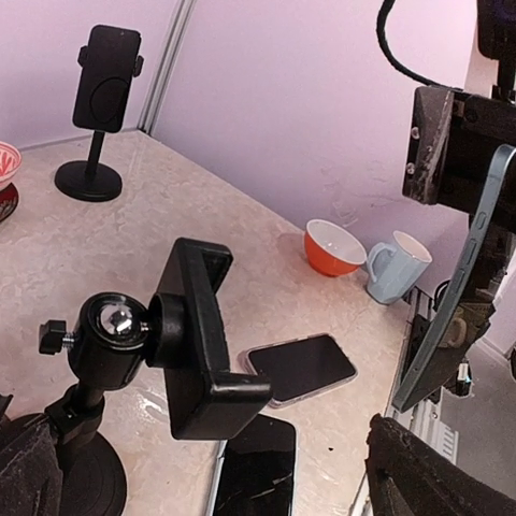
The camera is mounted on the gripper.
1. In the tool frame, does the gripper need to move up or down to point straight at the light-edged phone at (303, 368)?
Down.
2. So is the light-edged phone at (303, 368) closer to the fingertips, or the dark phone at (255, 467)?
The dark phone.
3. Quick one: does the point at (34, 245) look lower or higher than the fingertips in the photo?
Higher.
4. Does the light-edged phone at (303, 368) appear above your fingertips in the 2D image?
Yes.
